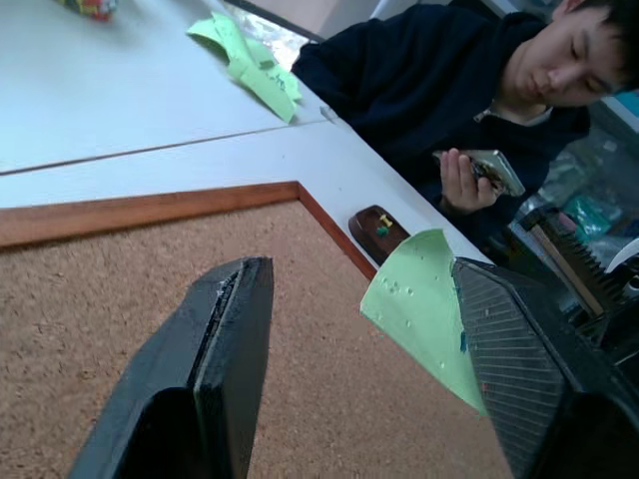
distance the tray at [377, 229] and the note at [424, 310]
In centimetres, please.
28.2 cm.
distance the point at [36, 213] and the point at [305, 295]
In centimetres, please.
14.4 cm.
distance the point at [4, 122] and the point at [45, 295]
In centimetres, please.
12.3 cm.
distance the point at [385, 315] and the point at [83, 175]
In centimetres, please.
19.3 cm.
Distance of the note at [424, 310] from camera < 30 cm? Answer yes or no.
Yes.
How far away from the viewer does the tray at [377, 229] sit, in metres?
0.390 m.
